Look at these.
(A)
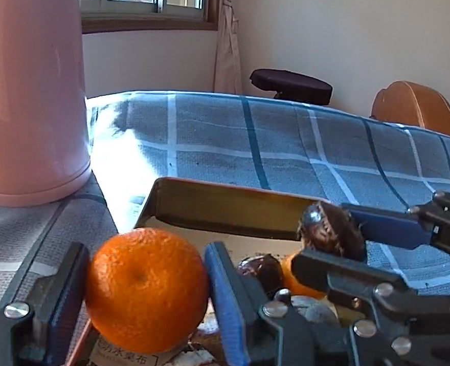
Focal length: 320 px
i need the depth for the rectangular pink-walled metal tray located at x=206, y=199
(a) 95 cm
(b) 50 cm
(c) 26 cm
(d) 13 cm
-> c
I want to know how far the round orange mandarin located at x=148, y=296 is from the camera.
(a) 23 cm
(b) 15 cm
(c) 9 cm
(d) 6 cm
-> c
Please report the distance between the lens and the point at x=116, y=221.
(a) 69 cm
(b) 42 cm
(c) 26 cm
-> c
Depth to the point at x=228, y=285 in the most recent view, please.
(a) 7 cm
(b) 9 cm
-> b
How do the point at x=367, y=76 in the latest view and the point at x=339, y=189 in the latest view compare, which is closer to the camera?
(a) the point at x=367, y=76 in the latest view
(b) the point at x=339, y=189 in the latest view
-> b
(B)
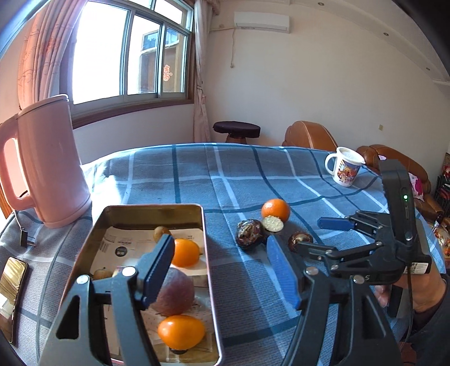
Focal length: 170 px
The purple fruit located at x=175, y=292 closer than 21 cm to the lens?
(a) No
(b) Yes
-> b
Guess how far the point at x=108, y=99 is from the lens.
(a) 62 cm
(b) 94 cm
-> b
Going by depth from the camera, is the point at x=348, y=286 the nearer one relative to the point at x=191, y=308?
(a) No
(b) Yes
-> b
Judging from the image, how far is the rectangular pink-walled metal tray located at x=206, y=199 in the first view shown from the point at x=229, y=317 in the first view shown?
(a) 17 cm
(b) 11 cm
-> a
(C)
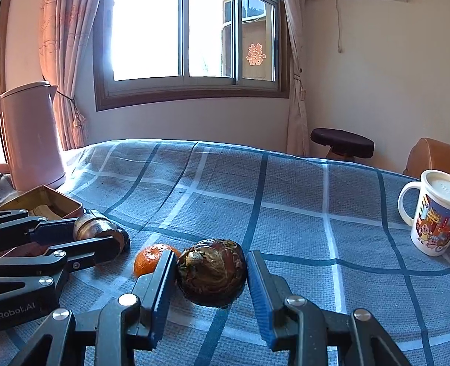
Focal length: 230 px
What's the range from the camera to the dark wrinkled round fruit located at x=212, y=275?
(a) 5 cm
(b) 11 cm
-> b
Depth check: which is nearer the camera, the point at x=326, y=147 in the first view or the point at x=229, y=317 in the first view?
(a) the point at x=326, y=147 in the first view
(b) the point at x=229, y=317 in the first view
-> b
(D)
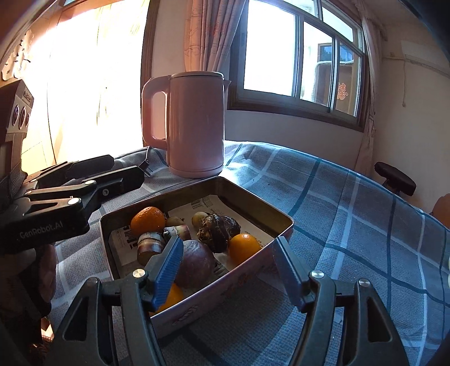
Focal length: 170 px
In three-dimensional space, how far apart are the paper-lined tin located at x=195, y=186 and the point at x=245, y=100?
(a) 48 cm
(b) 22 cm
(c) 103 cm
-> c
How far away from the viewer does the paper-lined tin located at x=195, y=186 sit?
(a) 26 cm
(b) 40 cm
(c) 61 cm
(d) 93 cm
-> a
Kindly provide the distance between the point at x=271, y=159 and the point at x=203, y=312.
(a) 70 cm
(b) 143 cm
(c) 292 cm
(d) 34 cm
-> d
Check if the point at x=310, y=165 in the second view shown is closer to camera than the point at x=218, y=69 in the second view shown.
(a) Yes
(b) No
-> a
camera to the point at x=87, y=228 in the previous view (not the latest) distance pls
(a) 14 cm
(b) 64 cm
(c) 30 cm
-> a
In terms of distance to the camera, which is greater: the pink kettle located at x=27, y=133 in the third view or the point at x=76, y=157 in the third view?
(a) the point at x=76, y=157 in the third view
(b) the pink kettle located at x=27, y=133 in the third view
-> a
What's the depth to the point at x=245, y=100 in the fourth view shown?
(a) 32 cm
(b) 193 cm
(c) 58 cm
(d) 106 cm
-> d
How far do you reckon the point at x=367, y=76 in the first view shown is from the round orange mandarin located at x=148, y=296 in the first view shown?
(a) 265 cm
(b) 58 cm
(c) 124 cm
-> a
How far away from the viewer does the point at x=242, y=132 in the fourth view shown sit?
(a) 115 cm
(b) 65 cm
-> a
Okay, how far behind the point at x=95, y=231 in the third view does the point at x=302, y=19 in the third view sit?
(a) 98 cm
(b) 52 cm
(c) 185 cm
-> c
